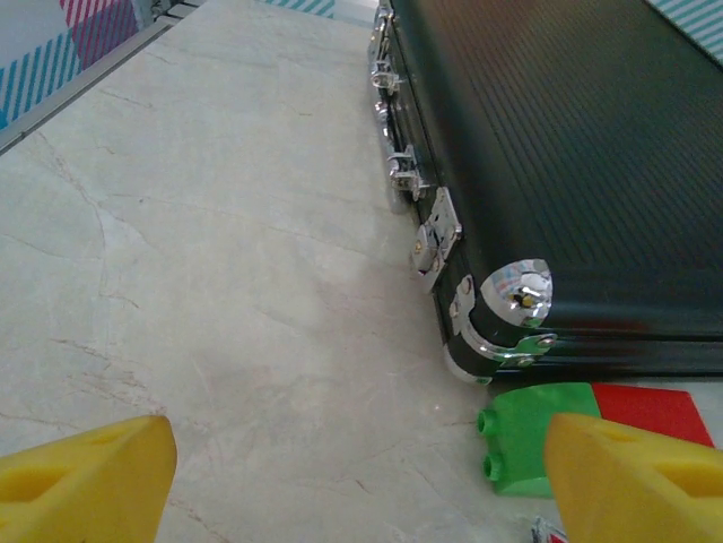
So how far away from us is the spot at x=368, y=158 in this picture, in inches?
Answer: 10.8 in
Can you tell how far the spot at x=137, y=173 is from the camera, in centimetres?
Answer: 23.9 cm
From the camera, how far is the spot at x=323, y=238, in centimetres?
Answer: 22.7 cm
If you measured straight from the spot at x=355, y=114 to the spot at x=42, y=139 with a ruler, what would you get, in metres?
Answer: 0.187 m
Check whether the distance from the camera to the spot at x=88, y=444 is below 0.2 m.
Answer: yes
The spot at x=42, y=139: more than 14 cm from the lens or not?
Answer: yes
